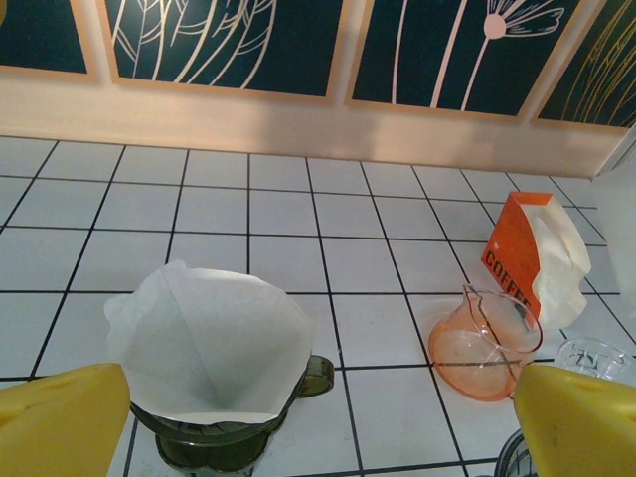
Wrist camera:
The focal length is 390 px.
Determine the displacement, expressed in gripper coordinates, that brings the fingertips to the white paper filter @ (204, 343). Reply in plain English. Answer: You'd move 7.5cm left, 10.0cm down and 12.9cm forward.
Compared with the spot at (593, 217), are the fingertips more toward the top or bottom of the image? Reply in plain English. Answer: The fingertips are nearer the bottom of the image than the spot at (593, 217).
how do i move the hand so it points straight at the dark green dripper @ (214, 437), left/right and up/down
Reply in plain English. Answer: Translate 5.1cm left and 9.8cm down.
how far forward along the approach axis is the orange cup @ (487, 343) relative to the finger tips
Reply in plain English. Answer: Around 29.9cm forward.
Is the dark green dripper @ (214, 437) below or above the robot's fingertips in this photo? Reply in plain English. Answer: The dark green dripper @ (214, 437) appears below the robot's fingertips in the photo.
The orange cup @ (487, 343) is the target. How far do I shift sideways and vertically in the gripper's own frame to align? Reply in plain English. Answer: It's 20.3cm right and 24.7cm down.
